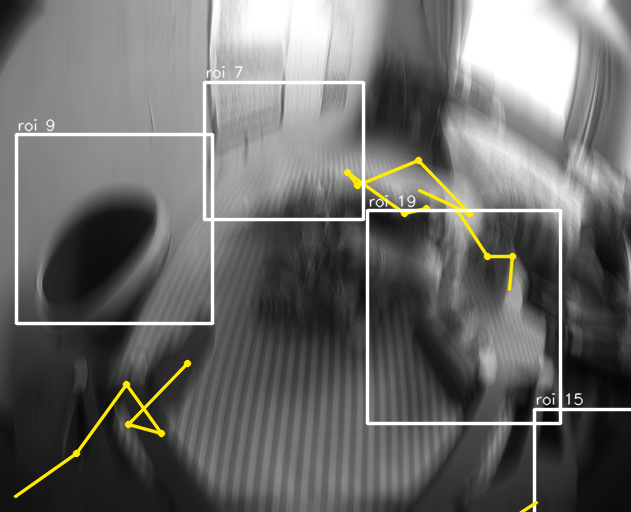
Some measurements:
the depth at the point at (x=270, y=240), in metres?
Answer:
0.297 m
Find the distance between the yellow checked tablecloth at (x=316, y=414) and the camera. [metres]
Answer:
0.161 m
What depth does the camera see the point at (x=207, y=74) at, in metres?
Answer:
0.477 m
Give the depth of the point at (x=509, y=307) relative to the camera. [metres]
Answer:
0.248 m
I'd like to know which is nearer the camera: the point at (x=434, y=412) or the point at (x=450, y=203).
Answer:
the point at (x=434, y=412)
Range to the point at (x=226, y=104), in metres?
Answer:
0.599 m
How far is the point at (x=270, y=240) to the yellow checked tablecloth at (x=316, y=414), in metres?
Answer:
0.205 m
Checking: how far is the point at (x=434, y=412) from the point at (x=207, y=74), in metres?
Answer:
0.789 m
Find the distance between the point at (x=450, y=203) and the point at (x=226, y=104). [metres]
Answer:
0.655 m
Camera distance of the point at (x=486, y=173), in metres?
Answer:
0.502 m
